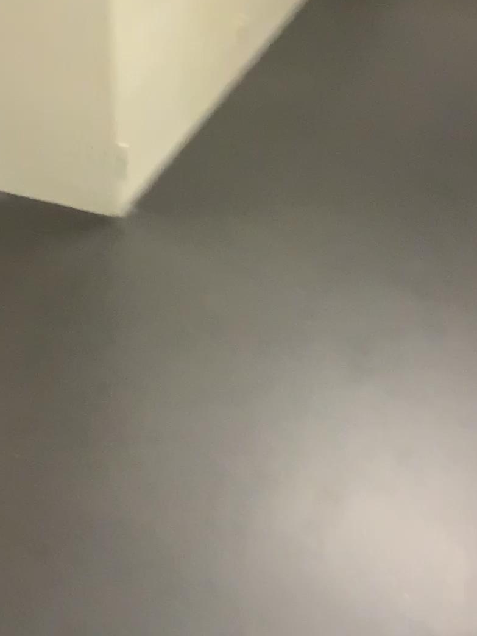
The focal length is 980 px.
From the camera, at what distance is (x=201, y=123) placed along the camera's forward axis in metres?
2.98

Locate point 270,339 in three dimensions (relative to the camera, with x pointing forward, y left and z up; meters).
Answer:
(2.21, -0.07, -0.05)

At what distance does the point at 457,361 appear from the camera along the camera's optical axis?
218 cm

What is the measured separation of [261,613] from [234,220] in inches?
47.7

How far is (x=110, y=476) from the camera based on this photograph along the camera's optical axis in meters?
1.85

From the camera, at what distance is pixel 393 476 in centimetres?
189

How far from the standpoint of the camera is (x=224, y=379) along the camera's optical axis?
2088mm

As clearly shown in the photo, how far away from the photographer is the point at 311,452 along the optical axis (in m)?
1.93

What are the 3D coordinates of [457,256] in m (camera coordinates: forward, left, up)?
(2.52, -0.56, 0.16)

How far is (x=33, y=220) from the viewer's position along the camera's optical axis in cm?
255

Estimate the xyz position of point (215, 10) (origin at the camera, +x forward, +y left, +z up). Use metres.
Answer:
(2.74, 0.06, 0.88)

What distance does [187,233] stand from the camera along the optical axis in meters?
2.53

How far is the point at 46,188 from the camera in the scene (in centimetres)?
260

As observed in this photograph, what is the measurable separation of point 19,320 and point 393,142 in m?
1.38
